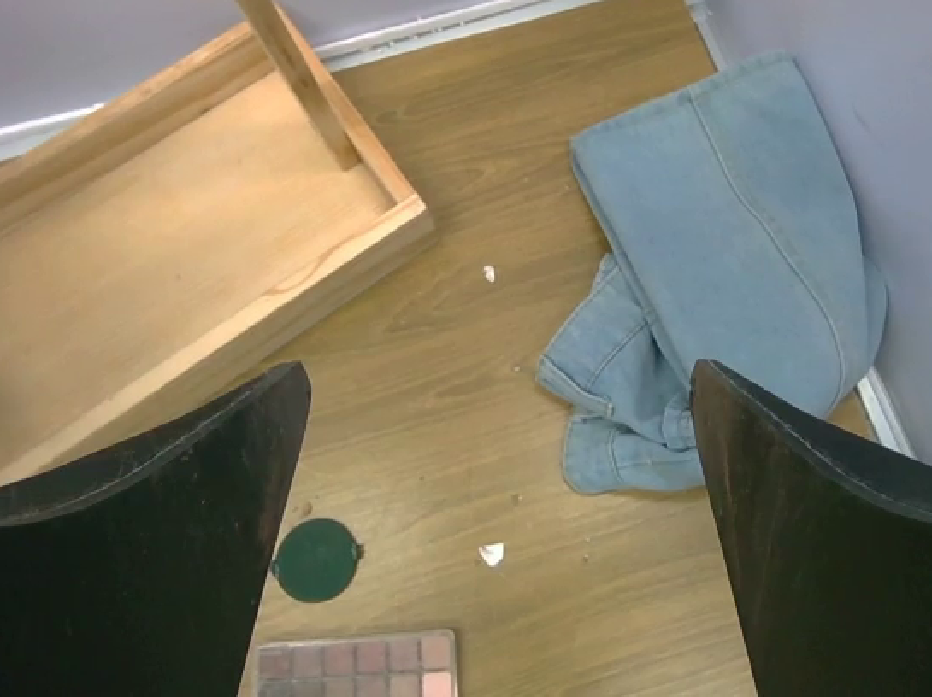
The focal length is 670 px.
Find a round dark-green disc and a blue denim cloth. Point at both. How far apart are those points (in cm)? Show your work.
Round dark-green disc: pixel (315, 564), depth ≈ 44.9 cm
Blue denim cloth: pixel (717, 192), depth ≈ 47.1 cm
Gap in the image plane ≈ 37.5 cm
Depth gap = 47.1 - 44.9 = 2.2 cm
Total distance = sqrt(gap in the image plane^2 + depth gap^2) = sqrt(37.5^2 + 2.2^2) = 37.6 cm
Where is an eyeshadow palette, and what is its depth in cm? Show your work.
Position in the image: (394, 663)
Edges: (257, 663), (455, 663)
Apparent size = 455 - 257 = 198 px
Physical size ≈ 12.9 cm
Depth = focal length * physical size / apparent size = 670 * 12.9 / 198 = 43.7 cm
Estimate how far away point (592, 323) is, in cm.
44.6
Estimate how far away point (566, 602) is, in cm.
43.2
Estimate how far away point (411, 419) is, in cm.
47.8
